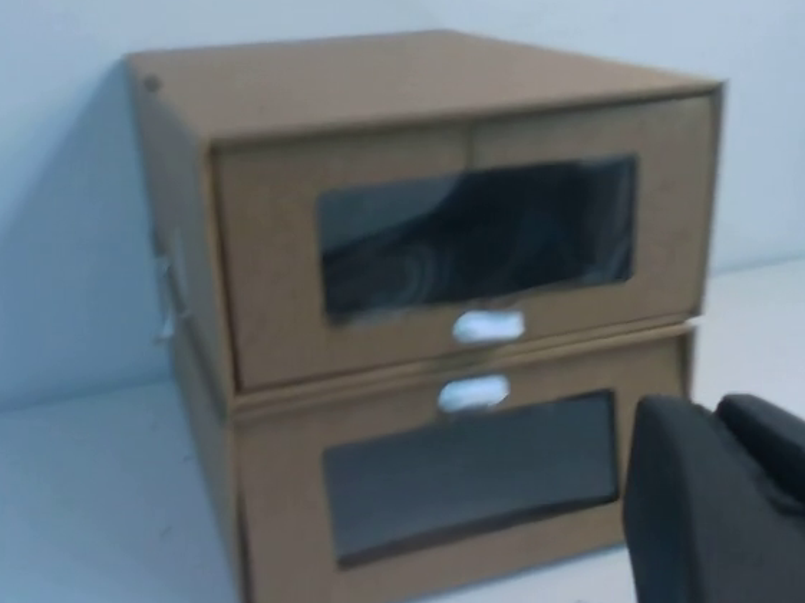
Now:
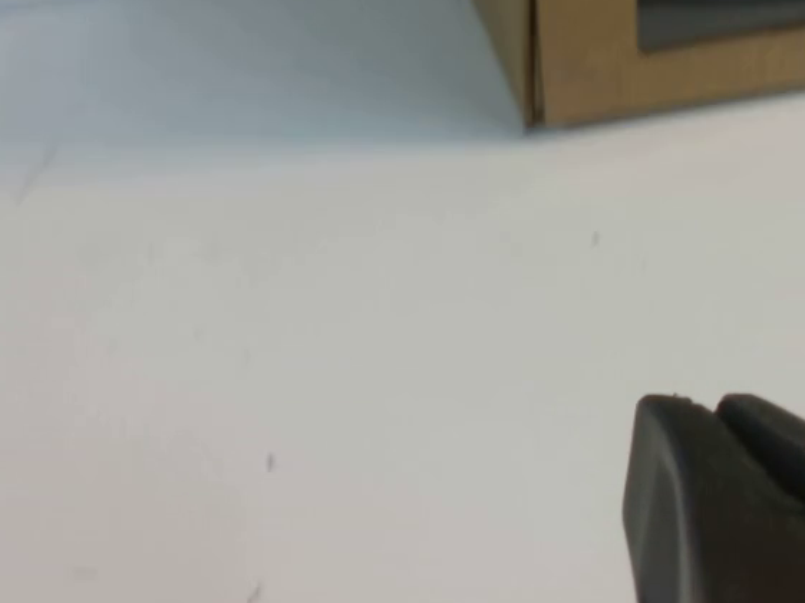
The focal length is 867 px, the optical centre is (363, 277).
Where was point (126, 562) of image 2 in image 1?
out of view
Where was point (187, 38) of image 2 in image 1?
out of view
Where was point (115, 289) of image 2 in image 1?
out of view
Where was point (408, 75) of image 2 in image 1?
[138, 561]
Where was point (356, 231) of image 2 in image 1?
out of view
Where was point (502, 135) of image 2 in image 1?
out of view
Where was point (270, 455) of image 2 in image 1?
out of view
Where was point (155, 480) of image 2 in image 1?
out of view
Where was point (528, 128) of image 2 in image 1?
out of view
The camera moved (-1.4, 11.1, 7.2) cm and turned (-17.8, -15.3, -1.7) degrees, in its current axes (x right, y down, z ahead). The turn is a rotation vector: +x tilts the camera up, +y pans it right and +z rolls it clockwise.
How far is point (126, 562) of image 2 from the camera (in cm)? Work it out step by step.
In image 1: out of view, so can't triangulate
Estimated depth ≈ 26.6 cm
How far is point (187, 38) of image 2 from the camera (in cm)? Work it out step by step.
In image 1: out of view, so can't triangulate
Estimated depth ≈ 57.8 cm
